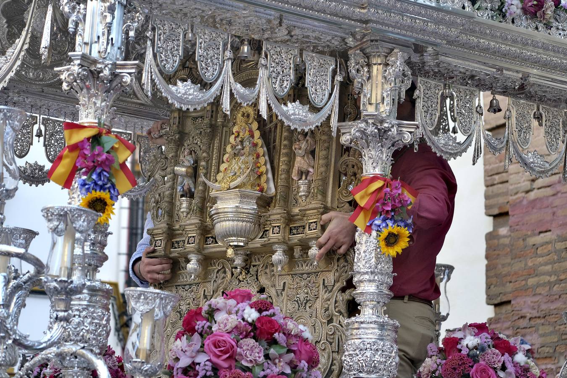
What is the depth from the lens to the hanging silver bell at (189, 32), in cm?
489.8
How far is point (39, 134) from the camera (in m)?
6.984
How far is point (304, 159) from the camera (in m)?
5.859
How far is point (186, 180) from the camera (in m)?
6.324
